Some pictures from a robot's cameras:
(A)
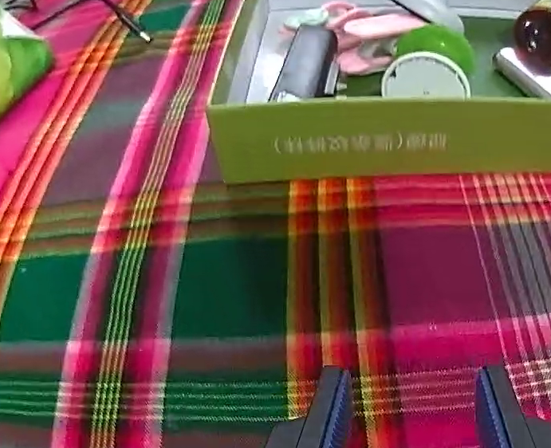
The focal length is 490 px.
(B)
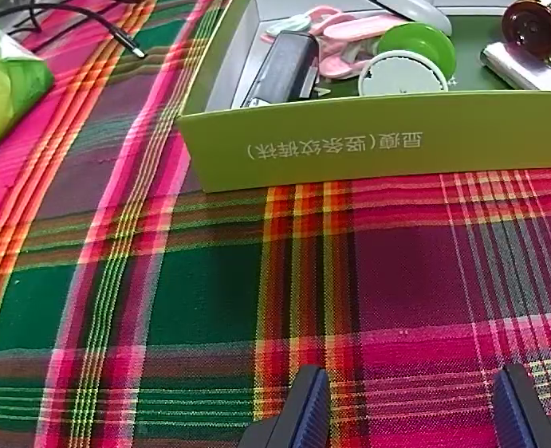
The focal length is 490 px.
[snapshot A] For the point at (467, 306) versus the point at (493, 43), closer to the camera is the point at (467, 306).
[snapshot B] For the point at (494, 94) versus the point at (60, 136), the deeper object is the point at (60, 136).
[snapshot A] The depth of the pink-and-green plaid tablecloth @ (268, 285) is 0.155 m.
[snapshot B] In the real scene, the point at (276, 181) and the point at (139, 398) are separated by 0.088 m, point to point.
